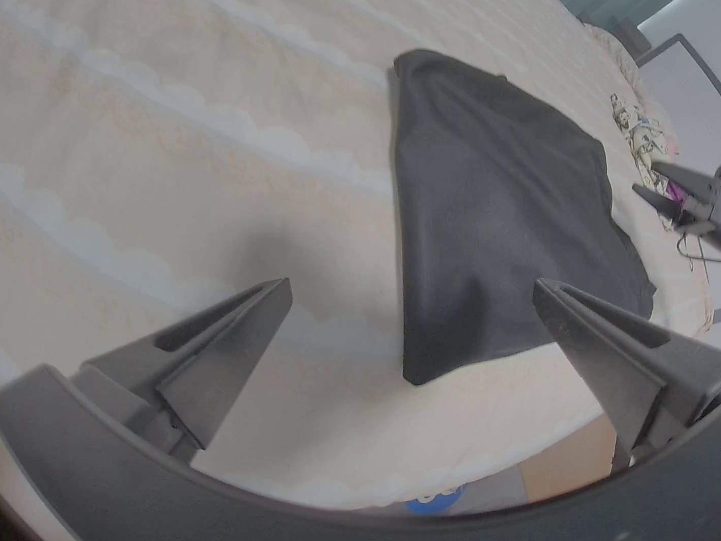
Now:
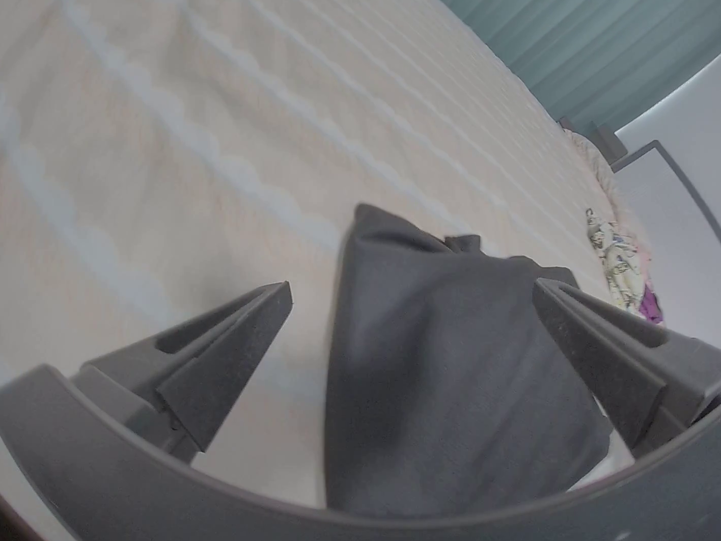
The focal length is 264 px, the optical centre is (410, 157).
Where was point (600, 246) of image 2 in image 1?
[625, 127]
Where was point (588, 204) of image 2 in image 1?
[612, 90]
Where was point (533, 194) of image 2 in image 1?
[555, 70]
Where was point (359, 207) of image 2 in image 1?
[398, 57]
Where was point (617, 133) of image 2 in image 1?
[640, 27]
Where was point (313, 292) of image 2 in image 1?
[373, 114]
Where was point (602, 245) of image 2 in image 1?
[628, 125]
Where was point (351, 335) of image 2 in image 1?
[410, 140]
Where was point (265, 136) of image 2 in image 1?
[308, 9]
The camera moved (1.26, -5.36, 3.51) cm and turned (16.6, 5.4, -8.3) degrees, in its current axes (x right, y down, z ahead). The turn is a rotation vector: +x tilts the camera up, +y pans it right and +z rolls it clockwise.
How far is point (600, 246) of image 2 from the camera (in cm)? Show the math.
Match in image 1: (625, 127)
Lens distortion: too large to triangulate
Estimated depth: about 52.1 cm
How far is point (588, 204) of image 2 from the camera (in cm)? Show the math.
Match in image 1: (612, 90)
Lens distortion: too large to triangulate
Estimated depth: about 72.8 cm
